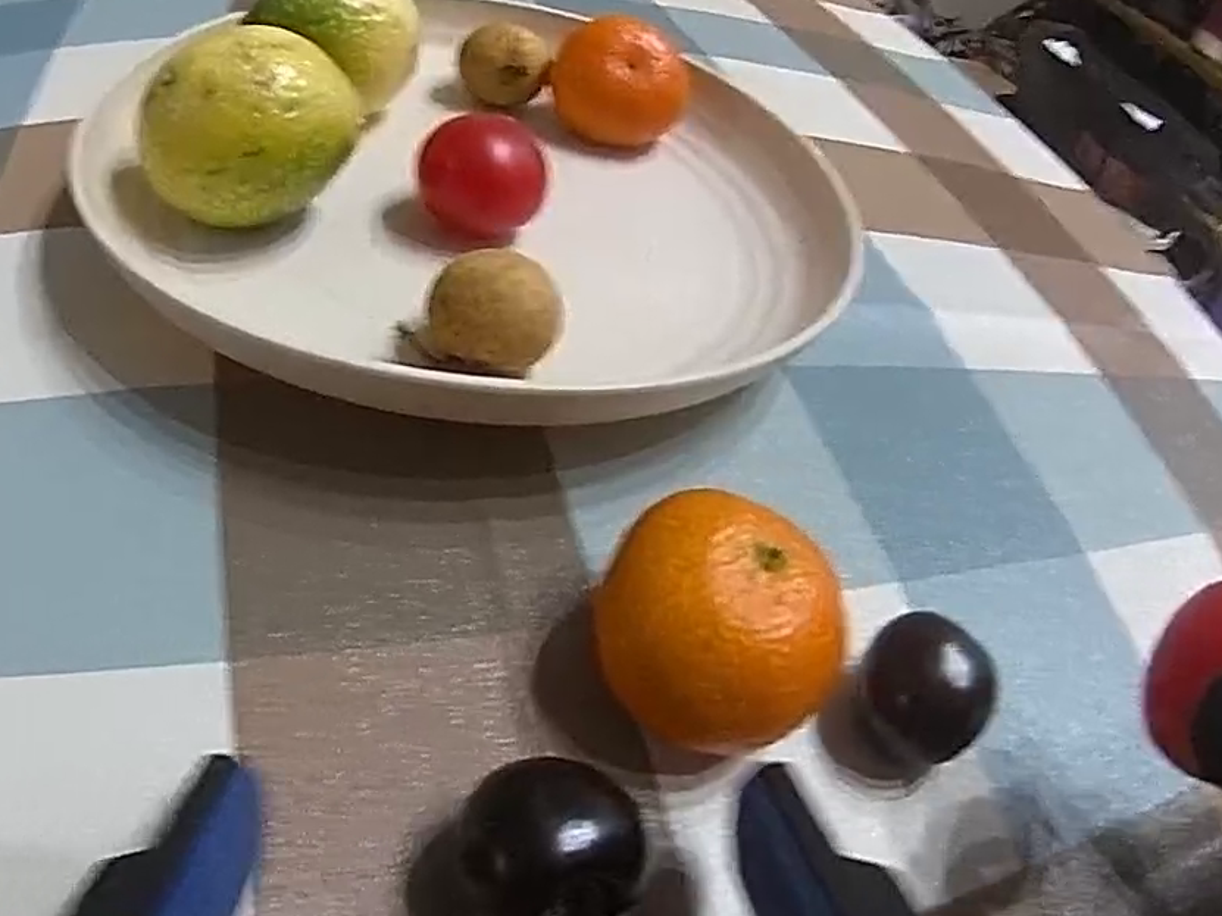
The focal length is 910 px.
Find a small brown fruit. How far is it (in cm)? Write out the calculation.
Position in the image: (491, 302)
Endpoints: (430, 293), (562, 326)
Size in the image = sqrt((562 - 430)^2 + (326 - 293)^2) = 136 px
Actual size: about 2.7 cm
Depth = focal length * actual size / size in the image = 910 * 2.7 / 136 = 18.1 cm
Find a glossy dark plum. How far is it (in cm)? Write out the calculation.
Position in the image: (549, 838)
Endpoints: (458, 869), (640, 817)
Size in the image = sqrt((640 - 458)^2 + (869 - 817)^2) = 189 px
Actual size: about 2.5 cm
Depth = focal length * actual size / size in the image = 910 * 2.5 / 189 = 12.0 cm
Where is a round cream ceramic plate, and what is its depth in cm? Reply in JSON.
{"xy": [705, 255], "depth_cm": 22.8}
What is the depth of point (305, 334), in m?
0.18
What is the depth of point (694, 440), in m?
0.19
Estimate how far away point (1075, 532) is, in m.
0.19
